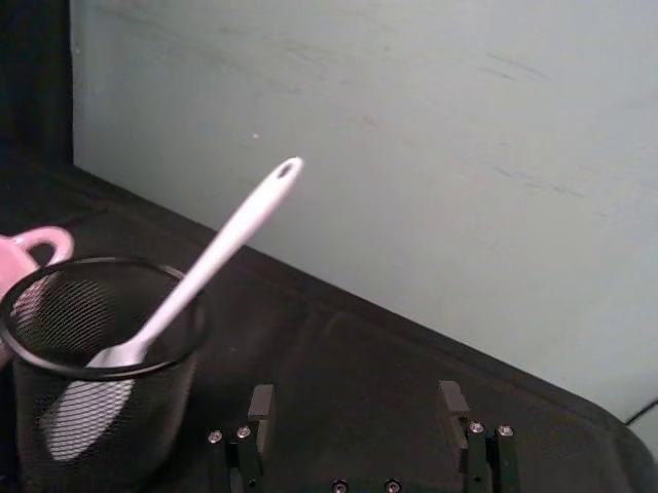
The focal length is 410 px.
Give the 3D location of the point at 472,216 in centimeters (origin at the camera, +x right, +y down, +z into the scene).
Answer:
(24.2, -5.3, 68.1)

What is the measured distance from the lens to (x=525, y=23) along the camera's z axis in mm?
558

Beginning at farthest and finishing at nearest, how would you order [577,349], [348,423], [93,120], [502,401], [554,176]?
[93,120] > [577,349] > [554,176] > [502,401] > [348,423]

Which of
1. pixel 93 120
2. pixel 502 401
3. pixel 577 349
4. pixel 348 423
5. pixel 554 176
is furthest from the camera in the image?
pixel 93 120

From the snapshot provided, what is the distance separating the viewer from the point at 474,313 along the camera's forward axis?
74.9 centimetres

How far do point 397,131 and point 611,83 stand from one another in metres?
0.302

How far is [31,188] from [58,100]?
46.8 cm

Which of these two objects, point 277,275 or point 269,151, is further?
point 269,151

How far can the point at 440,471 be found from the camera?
308 mm

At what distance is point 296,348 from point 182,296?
6.56 inches

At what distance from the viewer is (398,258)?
751 mm

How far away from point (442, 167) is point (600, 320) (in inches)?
14.88

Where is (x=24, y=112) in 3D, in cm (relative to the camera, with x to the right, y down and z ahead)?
(-59.3, -26.4, 78.2)

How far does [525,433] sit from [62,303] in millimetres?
385

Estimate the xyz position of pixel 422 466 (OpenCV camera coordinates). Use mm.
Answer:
(71, 168, 307)

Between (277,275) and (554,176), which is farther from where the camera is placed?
(554,176)

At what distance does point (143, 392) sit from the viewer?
176mm

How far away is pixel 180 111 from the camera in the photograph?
0.768 meters

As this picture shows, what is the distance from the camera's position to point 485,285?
0.720 m

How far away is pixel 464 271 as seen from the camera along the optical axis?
72.3 centimetres

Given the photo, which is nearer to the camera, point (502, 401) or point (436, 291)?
point (502, 401)

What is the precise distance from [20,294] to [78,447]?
0.076m

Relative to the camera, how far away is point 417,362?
393mm
